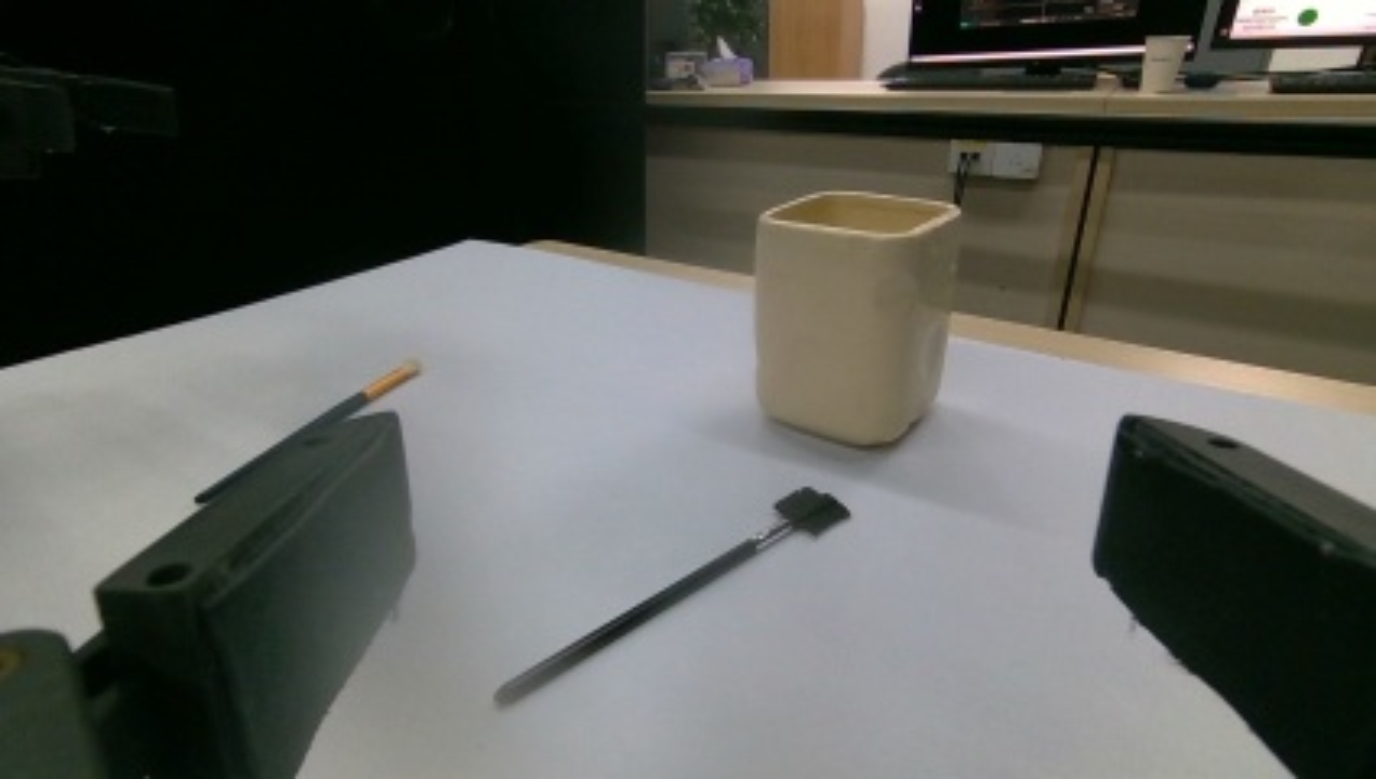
Depth of the beige cup at column 858, row 251 from the viewer? It's about 30.7 centimetres away.
Give me the width of the beige cup at column 858, row 251, please. Looks like 9.2 centimetres.
